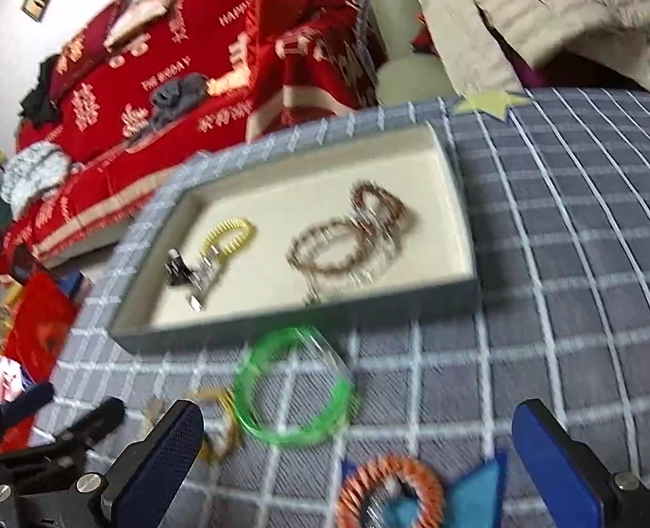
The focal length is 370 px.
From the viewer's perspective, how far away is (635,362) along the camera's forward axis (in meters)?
0.144

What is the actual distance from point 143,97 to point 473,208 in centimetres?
186.0

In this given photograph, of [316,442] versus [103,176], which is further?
[103,176]

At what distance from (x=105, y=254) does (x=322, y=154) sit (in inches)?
69.75

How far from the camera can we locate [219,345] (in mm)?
257

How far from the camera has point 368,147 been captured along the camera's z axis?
35.8cm

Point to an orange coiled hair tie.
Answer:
(392,509)

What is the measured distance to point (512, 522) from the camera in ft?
0.396

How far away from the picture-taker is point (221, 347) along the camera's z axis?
0.259 metres

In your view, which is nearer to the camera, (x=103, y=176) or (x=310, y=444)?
(x=310, y=444)

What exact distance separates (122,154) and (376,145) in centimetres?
137.7

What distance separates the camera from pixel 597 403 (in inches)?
5.56

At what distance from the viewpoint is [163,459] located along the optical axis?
0.264ft

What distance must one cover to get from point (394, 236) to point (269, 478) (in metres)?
0.191

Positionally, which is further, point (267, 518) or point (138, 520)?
point (267, 518)

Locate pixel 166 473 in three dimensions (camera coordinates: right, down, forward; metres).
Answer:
(-0.044, 0.054, 0.080)

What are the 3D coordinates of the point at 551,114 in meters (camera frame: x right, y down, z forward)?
(0.254, -0.180, 0.341)

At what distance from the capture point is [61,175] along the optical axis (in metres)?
1.711
